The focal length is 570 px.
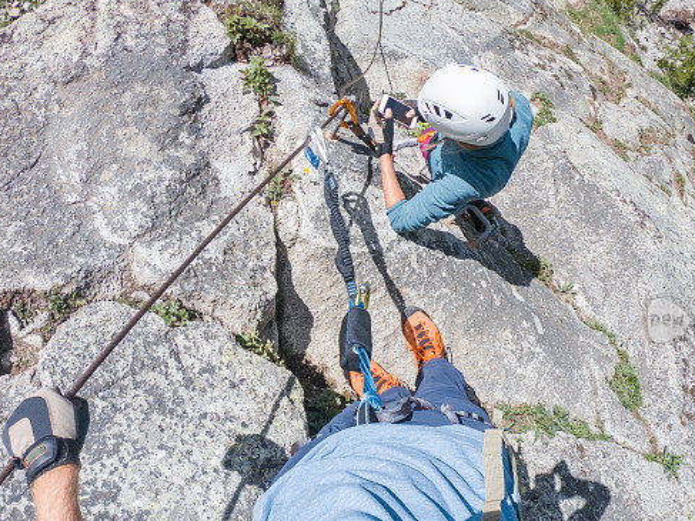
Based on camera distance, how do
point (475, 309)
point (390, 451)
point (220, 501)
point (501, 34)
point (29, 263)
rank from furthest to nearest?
point (501, 34) → point (475, 309) → point (29, 263) → point (220, 501) → point (390, 451)

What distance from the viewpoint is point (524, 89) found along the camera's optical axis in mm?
8749

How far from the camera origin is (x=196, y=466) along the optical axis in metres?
3.90

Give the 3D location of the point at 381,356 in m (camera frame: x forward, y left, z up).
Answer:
(5.38, -0.34, -0.93)

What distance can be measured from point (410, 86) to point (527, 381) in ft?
14.8

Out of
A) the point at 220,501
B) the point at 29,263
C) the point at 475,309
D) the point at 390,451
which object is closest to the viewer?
the point at 390,451

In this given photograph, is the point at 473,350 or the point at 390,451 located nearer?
the point at 390,451

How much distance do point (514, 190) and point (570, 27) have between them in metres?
5.82

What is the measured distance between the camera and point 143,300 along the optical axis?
15.1 feet

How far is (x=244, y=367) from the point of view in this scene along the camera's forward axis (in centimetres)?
446

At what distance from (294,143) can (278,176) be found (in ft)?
1.37

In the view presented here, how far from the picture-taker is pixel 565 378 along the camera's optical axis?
5497 mm

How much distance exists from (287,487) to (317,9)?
5891 millimetres

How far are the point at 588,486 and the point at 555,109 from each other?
579 centimetres

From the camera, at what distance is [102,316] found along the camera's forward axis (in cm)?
445

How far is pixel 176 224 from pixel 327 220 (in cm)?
133

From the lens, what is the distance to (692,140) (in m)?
11.6

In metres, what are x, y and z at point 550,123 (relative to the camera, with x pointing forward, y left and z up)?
(8.14, -2.90, 1.92)

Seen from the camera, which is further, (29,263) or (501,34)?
(501,34)

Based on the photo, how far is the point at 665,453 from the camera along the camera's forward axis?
548 centimetres

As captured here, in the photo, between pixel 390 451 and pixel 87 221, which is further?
pixel 87 221

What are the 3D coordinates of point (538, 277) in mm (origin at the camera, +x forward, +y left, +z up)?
(6637, -2287, -215)

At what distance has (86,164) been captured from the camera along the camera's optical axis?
5130mm
